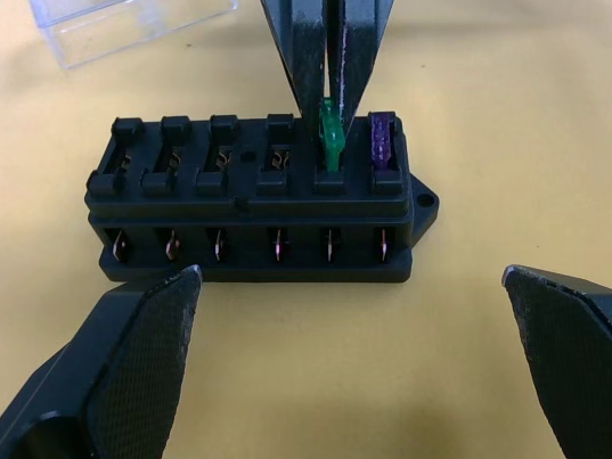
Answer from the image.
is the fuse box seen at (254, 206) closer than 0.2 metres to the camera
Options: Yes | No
Yes
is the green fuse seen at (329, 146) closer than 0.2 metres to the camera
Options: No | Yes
Yes
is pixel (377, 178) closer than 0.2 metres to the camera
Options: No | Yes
Yes
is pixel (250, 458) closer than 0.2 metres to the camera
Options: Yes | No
Yes
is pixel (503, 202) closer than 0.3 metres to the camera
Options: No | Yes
Yes
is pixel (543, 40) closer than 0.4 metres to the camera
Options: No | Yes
Yes
